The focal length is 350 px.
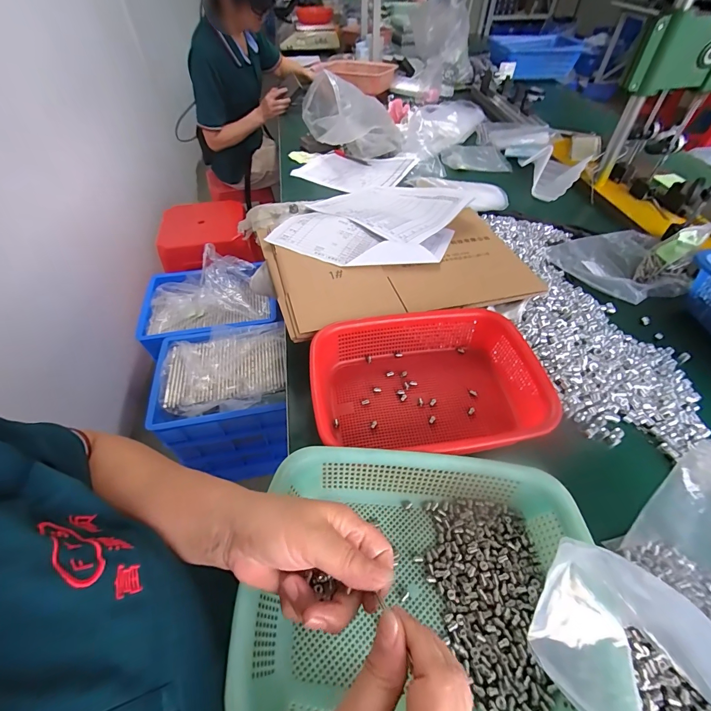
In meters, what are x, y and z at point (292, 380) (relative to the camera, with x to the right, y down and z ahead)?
(-0.093, 0.037, 0.514)

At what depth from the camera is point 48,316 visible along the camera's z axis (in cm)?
126.5

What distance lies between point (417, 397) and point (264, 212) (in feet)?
1.739

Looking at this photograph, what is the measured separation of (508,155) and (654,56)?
33.9cm

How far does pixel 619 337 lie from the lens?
555 mm

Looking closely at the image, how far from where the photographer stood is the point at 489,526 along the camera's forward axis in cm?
37.0

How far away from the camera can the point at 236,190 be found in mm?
1490

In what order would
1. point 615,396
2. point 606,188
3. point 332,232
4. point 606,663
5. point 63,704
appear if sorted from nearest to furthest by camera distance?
point 63,704 < point 606,663 < point 615,396 < point 332,232 < point 606,188

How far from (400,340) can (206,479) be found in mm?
327

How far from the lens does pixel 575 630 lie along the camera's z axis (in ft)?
0.870

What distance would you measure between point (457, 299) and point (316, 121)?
30.00 inches

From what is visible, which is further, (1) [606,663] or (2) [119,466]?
(2) [119,466]

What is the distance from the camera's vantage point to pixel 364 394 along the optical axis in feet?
1.590

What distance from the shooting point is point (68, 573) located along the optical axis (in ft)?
0.596

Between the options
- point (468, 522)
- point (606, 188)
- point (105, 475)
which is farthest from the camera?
point (606, 188)

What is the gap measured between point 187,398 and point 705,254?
1.084m

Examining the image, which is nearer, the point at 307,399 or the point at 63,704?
the point at 63,704

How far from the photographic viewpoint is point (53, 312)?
1268 millimetres

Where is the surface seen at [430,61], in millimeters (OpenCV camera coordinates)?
(245, -959, 1130)

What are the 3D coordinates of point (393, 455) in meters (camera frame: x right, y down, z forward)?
(0.040, 0.104, 0.361)

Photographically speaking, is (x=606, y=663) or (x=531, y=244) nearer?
(x=606, y=663)

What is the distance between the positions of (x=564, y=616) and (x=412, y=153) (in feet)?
3.254

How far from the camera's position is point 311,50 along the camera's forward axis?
5.383ft
